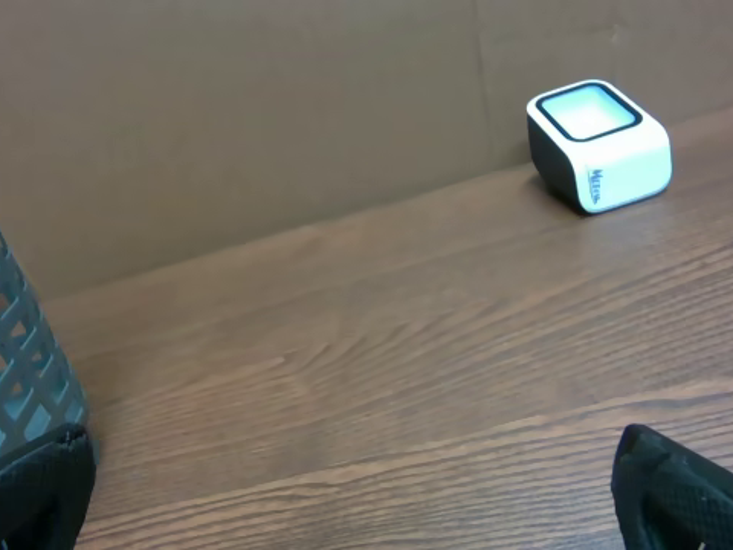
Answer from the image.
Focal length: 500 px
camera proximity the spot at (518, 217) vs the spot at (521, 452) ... the spot at (521, 452)
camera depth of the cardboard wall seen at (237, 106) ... 56.3 centimetres
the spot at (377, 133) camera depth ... 58.7 centimetres
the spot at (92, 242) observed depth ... 63.5 centimetres
